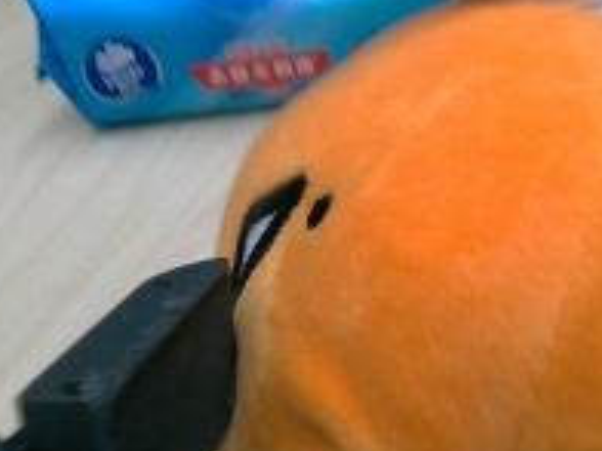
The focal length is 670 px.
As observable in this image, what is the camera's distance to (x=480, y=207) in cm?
8.0

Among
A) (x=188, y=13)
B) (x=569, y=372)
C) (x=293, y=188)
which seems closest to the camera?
(x=569, y=372)

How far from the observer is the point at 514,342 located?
7.0cm

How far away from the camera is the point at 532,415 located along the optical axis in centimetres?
6.9

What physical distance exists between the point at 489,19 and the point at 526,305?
0.058 metres

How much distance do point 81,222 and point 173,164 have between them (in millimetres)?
44

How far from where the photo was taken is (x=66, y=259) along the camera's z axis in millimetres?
276

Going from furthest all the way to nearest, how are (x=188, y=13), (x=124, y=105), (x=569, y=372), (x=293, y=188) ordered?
(x=124, y=105), (x=188, y=13), (x=293, y=188), (x=569, y=372)

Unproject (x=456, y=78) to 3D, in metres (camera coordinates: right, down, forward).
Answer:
(0.024, -0.023, 0.102)

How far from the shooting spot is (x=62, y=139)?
34.6cm

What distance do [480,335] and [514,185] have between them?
0.022m

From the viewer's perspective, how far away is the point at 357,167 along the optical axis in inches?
3.41

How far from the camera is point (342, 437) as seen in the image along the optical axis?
0.248 ft

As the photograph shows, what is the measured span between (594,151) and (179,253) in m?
0.201

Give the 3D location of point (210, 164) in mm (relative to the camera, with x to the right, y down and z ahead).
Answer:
(-37, -26, 300)

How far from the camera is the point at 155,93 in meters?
0.316

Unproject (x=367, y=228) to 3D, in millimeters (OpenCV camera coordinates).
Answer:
(8, 0, 80)

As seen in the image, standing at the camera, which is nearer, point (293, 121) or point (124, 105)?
point (293, 121)

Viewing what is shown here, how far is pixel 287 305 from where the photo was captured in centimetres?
8.5

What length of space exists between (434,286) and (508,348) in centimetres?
1.1

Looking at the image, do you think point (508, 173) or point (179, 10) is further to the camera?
point (179, 10)

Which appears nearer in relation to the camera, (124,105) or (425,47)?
(425,47)
